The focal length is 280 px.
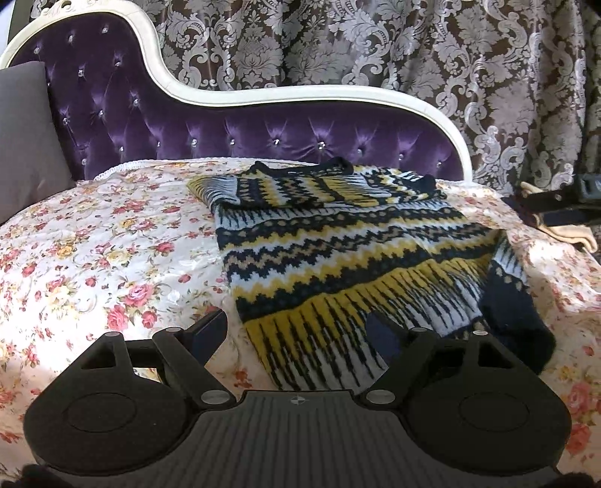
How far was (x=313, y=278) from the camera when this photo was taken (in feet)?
0.794

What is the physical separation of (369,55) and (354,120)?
0.163m

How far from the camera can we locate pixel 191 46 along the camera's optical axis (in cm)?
48.4

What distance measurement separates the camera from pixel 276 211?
1.154 ft

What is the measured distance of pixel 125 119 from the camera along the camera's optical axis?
0.508 meters

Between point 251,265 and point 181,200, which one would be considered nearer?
point 251,265

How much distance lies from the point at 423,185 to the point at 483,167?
0.992 feet

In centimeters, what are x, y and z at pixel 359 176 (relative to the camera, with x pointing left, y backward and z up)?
(-11.2, -48.6, 13.5)

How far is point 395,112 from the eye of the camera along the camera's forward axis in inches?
21.11

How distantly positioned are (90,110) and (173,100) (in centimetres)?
21.5

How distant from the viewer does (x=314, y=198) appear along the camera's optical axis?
1.213 feet

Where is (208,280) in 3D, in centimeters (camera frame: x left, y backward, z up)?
(7.8, -24.0, -2.6)

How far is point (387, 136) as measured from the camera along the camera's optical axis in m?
0.547

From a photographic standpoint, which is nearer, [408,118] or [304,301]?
[304,301]

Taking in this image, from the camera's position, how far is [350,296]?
227 millimetres

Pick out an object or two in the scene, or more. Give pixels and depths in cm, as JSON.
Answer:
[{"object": "knitted sweater", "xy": [338, 247], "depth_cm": 29.0}, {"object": "floral bedspread", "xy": [93, 255], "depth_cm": 25.1}, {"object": "purple tufted sofa", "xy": [263, 139], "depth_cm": 56.1}]

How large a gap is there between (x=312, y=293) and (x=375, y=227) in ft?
0.493

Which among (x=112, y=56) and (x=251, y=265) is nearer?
(x=251, y=265)
